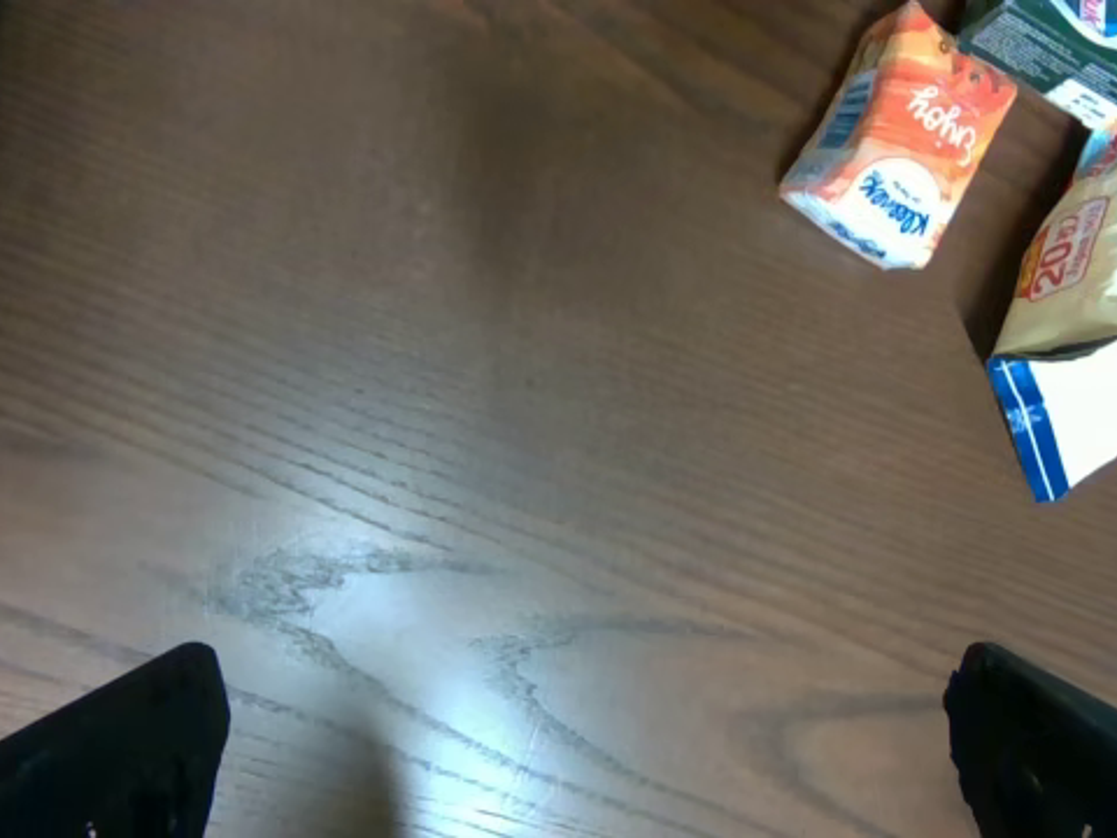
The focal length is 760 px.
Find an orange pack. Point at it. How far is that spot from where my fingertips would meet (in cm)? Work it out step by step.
Where the fingertips would meet: at (571, 688), depth ≈ 9.5 cm
Orange pack: at (878, 178), depth ≈ 24.6 cm
Forward = object depth - fingertip depth = 24.6 - 9.5 = 15.1 cm
Right of the fingertips ≈ 9.9 cm
Down from the fingertips ≈ -11.3 cm
Distance = sqrt(forward^2 + right^2 + down^2) = sqrt(15.1^2 + 9.9^2 + (-11.3)^2) = 21.3 cm
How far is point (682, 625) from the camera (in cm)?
29.8
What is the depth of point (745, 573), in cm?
29.9
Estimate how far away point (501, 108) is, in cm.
25.9
